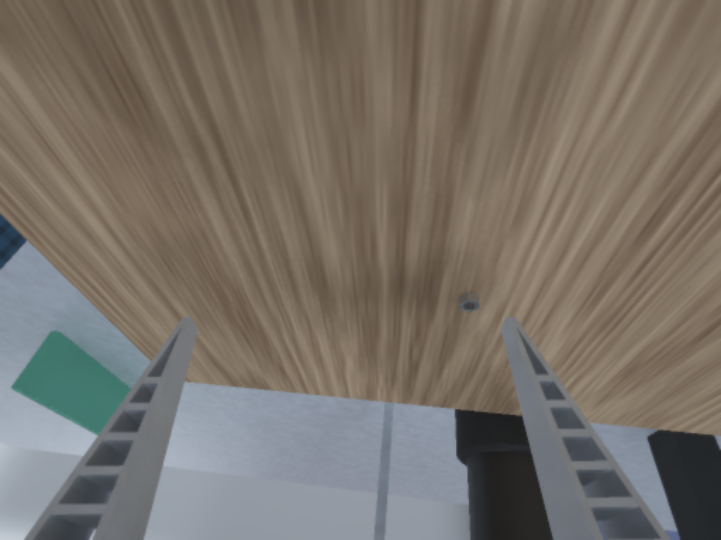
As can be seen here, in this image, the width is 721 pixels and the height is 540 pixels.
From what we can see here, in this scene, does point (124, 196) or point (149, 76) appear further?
point (124, 196)

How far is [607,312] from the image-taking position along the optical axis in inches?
7.78

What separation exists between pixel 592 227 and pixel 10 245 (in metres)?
0.606

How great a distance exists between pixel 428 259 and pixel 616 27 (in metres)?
0.105

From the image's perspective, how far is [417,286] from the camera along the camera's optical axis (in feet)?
0.654

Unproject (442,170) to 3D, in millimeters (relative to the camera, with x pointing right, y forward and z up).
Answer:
(30, 144, 37)

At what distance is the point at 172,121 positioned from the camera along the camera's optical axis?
0.465 ft

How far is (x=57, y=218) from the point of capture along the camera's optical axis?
0.192 metres

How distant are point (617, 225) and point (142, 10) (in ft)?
0.590

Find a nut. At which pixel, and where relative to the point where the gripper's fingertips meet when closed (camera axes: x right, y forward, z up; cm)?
(469, 301), offset (5.8, 6.2, 0.2)

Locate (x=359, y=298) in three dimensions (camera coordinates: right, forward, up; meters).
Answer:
(0.000, 0.214, -0.016)

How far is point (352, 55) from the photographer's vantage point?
11.6 cm

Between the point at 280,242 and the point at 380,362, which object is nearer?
the point at 280,242

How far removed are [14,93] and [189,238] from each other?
0.266 feet

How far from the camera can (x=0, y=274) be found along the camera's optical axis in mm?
1544

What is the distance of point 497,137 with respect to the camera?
0.131m

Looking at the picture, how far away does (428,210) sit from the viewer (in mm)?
159
